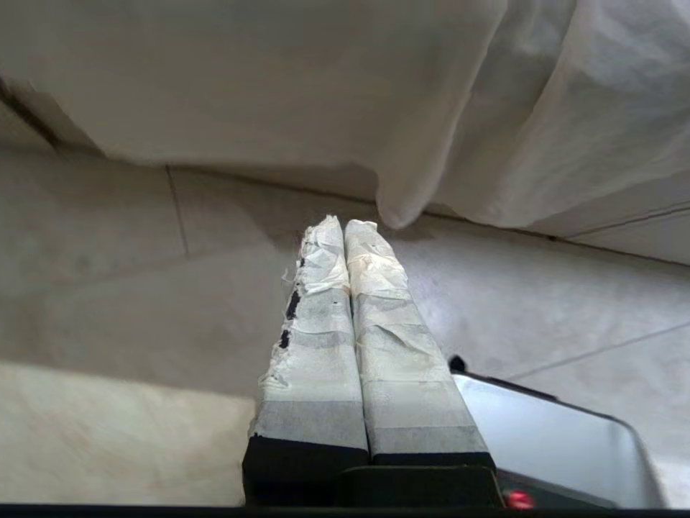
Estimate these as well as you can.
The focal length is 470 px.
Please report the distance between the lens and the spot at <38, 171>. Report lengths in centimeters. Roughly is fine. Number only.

70

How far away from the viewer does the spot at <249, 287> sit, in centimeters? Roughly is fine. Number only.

75

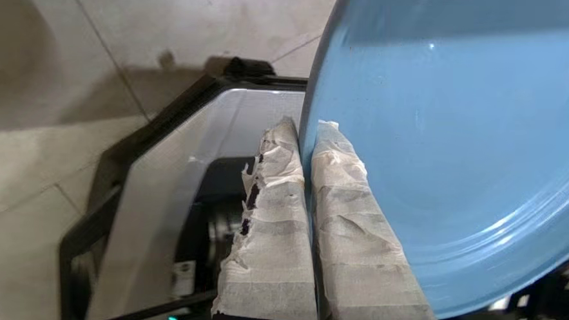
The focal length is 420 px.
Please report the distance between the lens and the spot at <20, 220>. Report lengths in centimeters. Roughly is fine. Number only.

67

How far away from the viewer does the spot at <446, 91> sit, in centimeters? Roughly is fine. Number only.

17

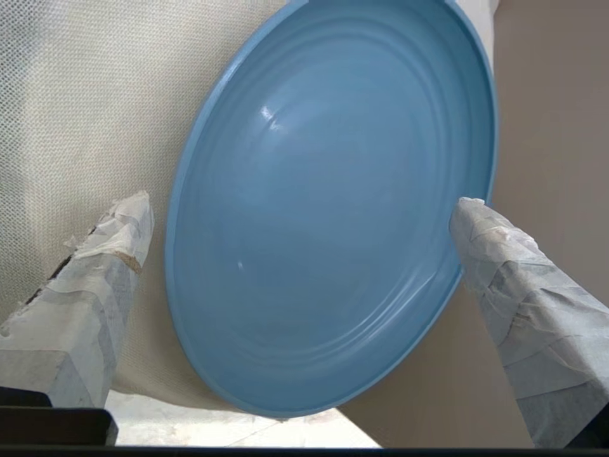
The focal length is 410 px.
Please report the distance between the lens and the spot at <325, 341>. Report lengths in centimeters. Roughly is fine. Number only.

22

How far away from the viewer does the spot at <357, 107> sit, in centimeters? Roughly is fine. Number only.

20

